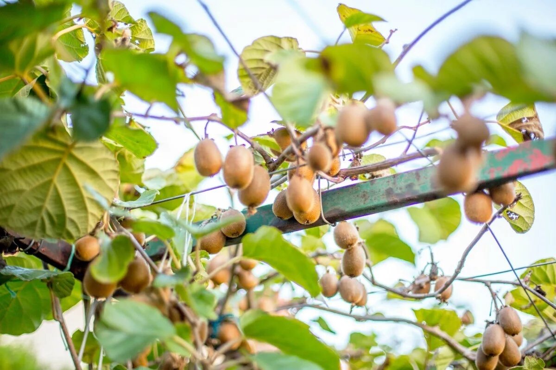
> Need depth of the large green leaf at column 281, row 257 from the camera.
45.9 inches
> Tell me which of pixel column 50, row 252 and the green leaf at column 129, row 329 is more distant from the lens.
Pixel column 50, row 252
> depth of pixel column 21, row 217
46.0 inches
> The fuzzy brown kiwi at column 457, row 170 is how far from the camera?
34.7 inches
> Say how far the green leaf at column 129, row 329 is from the fuzzy brown kiwi at column 457, row 170.
17.7 inches
> how far is pixel column 369, row 59 from the large green leaf at column 281, row 257 in real life
14.9 inches
> How far away does pixel column 72, row 181 sit from the point where this was shot?
46.7 inches
> What depth does the camera see pixel column 369, row 59 at?
36.7 inches
